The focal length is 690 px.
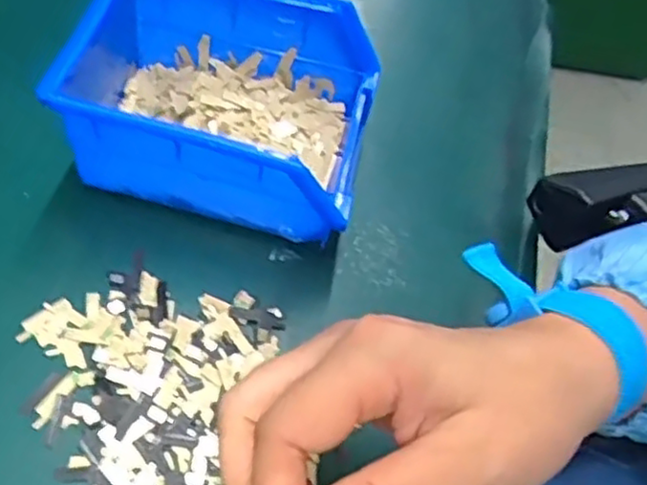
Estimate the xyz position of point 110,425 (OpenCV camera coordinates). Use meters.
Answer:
(-0.087, 0.074, 0.273)

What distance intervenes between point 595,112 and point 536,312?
1.370 meters

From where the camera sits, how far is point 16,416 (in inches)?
10.66

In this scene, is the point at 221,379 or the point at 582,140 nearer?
the point at 221,379

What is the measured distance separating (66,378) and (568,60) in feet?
4.671

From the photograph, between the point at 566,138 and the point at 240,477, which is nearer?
the point at 240,477

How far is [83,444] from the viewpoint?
0.268m

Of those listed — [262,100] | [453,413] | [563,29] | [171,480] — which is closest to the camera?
[453,413]

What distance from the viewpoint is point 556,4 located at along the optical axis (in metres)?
1.351

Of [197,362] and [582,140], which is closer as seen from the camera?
[197,362]

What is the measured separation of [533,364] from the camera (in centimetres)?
22.1

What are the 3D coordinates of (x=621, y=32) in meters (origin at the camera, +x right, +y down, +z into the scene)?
(0.580, -0.415, 1.416)

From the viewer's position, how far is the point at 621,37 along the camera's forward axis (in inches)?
56.22

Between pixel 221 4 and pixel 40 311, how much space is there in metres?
0.173

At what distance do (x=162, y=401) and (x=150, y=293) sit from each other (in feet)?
0.168

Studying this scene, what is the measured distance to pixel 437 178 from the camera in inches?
14.88

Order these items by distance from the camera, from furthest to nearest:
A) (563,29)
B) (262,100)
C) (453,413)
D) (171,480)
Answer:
(563,29), (262,100), (171,480), (453,413)

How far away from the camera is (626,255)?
0.280m

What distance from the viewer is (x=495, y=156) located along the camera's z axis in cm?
39.4

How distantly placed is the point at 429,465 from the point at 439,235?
17.8cm

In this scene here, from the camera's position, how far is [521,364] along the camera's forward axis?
0.716 ft

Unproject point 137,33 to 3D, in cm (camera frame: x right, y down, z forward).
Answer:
(-10.1, -11.3, 36.1)

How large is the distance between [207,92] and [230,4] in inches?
1.80
